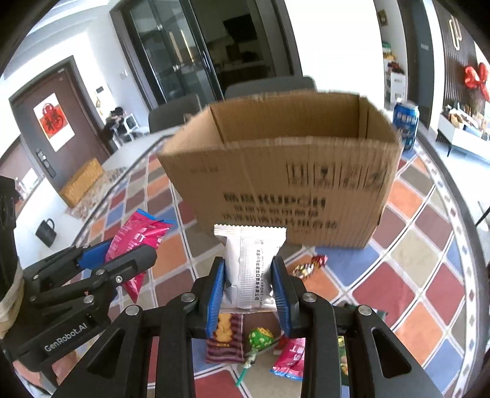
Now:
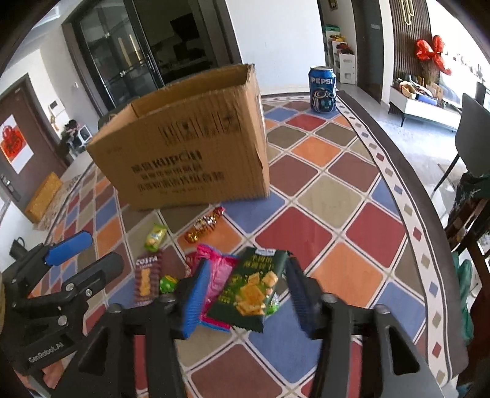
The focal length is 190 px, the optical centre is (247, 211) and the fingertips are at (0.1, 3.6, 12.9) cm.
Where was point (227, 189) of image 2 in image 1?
[331, 237]
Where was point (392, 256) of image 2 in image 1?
[452, 316]
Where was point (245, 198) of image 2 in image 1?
[343, 247]
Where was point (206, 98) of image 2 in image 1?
[364, 150]
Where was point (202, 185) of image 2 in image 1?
[307, 230]
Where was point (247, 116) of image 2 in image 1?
[392, 178]
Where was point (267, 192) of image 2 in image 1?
[366, 244]
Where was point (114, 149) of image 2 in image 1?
[205, 169]
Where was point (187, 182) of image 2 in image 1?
[291, 224]
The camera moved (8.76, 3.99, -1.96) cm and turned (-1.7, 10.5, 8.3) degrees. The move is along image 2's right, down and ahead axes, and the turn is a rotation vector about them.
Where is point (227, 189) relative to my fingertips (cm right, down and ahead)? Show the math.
In image 1: (331, 237)
Lens distortion: too large to triangulate
Depth by eye ≈ 23.6 cm
Right of the camera ≈ -2.6 cm
Down from the camera ≈ -2.6 cm
From the fingertips = (right, down, depth) − fingertips = (-2.6, -2.6, 23.6) − (0.1, 3.6, 12.9) = (-2.7, -6.2, 10.7) cm
Between the fingers? no
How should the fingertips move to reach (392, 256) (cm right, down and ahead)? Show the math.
In image 1: (452, 316)
Lens distortion: too large to triangulate
Depth by eye ≈ 16.3 cm
Right of the camera ≈ 16.4 cm
Down from the camera ≈ 5.2 cm
From the fingertips = (right, down, depth) − fingertips = (16.4, 5.2, 16.3) − (0.1, 3.6, 12.9) = (16.3, 1.6, 3.4) cm
Between the fingers? no
